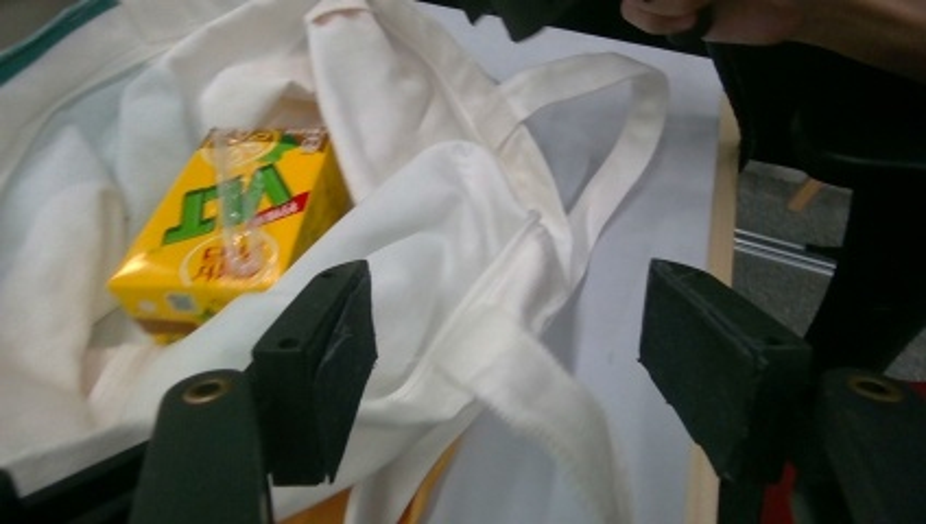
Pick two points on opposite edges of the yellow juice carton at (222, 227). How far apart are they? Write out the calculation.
True size ≈ 11.5 cm
Edge pixels: (133, 317), (320, 130)
Size in pixels = √((320 − 133)² + (317 − 130)²) = 264 px
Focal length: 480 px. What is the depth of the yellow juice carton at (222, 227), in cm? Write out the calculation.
Distance = focal length × true size ÷ size in pixels = 480 × 11.5 ÷ 264 = 20.9 cm
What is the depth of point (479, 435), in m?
0.186
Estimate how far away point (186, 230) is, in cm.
19.1
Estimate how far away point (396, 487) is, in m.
0.163
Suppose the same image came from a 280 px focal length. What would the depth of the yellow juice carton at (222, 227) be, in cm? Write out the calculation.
Distance = focal length × true size ÷ size in pixels = 280 × 11.5 ÷ 264 = 12.2 cm
